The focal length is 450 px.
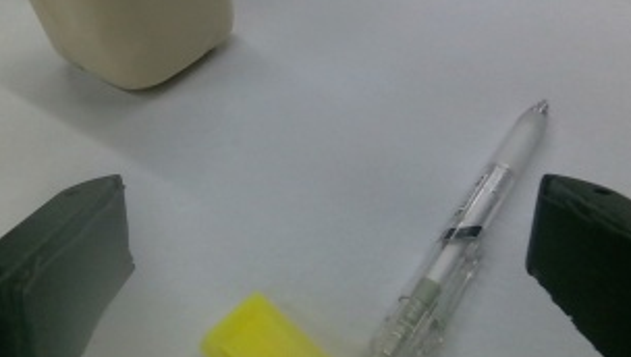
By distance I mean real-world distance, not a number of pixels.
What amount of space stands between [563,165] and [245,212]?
126 mm

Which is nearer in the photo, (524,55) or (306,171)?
(306,171)

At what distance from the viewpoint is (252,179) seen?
0.181 meters

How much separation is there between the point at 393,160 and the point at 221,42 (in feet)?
0.390

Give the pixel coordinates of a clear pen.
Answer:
[459, 235]

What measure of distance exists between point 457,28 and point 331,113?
0.339 feet

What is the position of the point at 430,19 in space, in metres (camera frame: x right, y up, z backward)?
(0.067, 0.093, -0.264)

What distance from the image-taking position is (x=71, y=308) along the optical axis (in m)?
0.069

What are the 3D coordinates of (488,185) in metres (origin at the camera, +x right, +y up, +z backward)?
(0.064, -0.003, -0.171)

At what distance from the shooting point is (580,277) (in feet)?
0.278

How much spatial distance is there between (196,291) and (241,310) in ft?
0.080

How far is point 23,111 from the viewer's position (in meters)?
0.213

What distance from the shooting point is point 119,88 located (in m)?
0.223

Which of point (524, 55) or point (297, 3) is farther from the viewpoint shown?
point (297, 3)

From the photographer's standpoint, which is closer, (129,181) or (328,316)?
(328,316)

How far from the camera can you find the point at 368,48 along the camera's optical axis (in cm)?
24.4

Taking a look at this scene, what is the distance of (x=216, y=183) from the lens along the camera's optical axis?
18.0cm

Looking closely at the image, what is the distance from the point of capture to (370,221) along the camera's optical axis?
16.6cm
